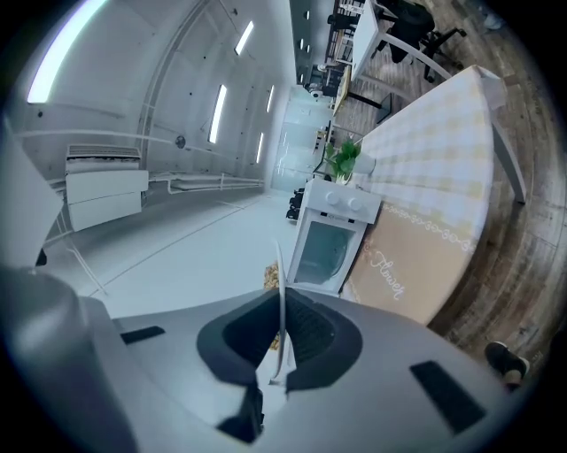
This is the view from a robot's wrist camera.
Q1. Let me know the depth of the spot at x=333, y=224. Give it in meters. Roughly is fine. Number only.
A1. 0.5

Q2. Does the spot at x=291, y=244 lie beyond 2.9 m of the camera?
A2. No.

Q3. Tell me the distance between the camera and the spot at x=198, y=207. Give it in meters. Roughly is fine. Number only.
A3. 2.3

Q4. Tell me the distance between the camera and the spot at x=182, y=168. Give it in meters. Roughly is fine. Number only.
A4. 2.4

